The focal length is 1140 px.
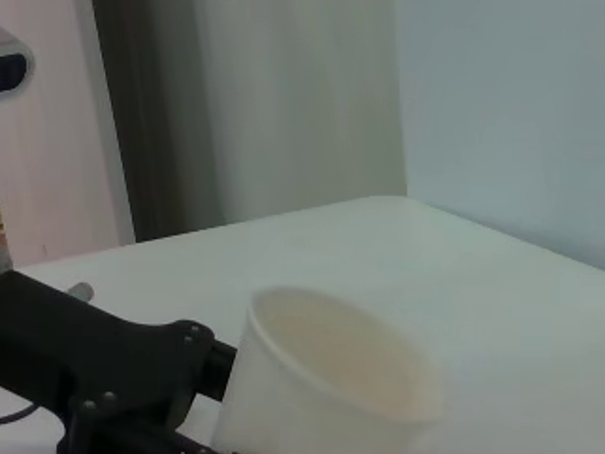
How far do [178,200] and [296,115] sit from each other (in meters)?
0.469

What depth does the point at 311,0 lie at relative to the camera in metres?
1.308

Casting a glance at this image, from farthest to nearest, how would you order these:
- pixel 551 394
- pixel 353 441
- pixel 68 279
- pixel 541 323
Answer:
pixel 68 279 > pixel 541 323 > pixel 551 394 > pixel 353 441

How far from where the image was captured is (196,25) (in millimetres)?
1609

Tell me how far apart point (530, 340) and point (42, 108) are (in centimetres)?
137.4

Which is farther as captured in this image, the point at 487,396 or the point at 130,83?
the point at 130,83

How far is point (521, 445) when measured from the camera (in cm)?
51.5

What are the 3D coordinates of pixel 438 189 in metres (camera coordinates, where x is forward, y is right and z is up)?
(0.886, 0.106, 0.030)

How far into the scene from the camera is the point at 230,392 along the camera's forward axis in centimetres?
41.5

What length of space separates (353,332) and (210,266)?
399mm

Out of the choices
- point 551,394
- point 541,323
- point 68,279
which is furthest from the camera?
point 68,279

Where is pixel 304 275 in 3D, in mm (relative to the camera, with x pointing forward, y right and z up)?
(786, 1, -34)

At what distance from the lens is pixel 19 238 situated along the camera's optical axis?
7.247ft

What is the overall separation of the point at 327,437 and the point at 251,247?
1.567ft

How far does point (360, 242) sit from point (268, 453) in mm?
445

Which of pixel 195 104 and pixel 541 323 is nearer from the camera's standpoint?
pixel 541 323

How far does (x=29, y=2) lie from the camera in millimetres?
1784

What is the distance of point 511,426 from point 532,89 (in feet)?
0.949

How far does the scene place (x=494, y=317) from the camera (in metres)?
0.668

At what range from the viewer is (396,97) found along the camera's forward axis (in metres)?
0.918

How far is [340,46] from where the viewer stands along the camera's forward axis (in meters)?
1.272

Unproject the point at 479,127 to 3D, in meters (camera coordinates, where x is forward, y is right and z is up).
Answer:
(0.813, 0.127, 0.072)

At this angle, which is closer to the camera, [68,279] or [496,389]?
[496,389]
